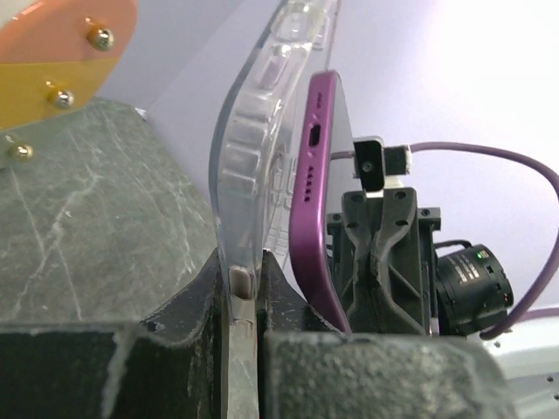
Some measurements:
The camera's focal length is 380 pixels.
Question: For my depth test, please say which of the surface at [120, 233] and the case near [258, 131] is the farther object.
Answer: The surface at [120, 233] is further.

Question: i need the depth for the surface at [538, 57]
Answer: Close to 64.4 cm.

Question: So how far away from us is the surface at [276, 61] in this picture?
Answer: Roughly 10.4 cm.

Question: What depth would a depth sensor at the camera report for the surface at [524, 382]?
Answer: Close to 41.1 cm.

Question: is the surface at [151, 78] more distant from the lens than the surface at [511, 28]
Answer: yes

